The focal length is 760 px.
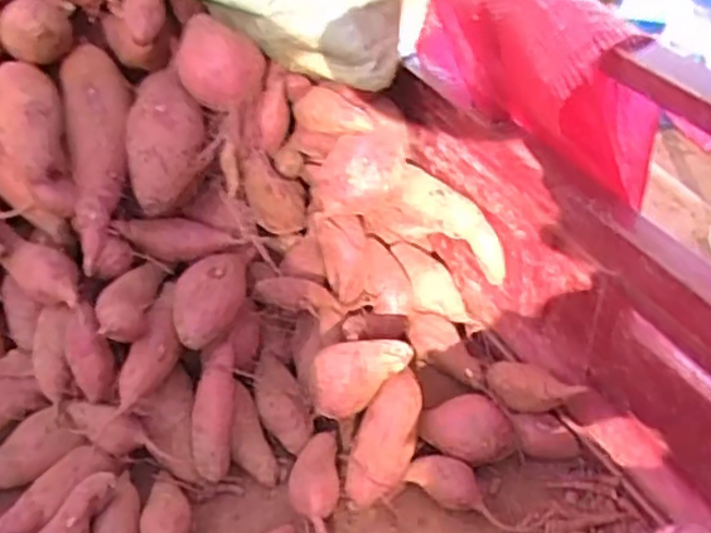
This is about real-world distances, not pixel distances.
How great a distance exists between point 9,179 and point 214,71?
0.854 feet

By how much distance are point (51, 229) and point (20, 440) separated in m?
0.234

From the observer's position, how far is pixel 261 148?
2.851 ft

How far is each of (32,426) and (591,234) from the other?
0.599m

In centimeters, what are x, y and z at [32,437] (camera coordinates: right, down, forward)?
(-33.0, 17.7, 80.9)

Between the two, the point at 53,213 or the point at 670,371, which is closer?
the point at 670,371

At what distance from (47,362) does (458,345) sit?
1.506ft

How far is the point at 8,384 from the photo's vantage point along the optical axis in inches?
32.96

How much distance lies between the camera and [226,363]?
83.3 centimetres

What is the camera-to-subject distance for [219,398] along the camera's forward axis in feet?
2.668

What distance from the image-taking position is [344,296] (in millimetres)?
947

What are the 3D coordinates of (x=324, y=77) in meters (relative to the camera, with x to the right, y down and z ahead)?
(-0.033, -0.214, 0.872)

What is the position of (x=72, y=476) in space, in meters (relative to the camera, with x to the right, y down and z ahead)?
(-0.283, 0.213, 0.786)

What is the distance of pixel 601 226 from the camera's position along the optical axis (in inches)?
26.99

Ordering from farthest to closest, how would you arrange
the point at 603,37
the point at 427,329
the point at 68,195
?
the point at 427,329 → the point at 68,195 → the point at 603,37

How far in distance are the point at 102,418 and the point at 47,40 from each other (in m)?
0.389

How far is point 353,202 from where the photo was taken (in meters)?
0.910

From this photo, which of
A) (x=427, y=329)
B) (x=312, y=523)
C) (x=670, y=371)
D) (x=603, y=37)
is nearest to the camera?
(x=603, y=37)

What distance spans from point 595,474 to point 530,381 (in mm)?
121

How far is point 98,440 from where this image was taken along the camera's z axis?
79.2cm

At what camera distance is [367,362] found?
0.805 metres

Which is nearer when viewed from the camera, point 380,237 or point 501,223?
point 501,223

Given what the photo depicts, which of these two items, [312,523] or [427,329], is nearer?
[312,523]
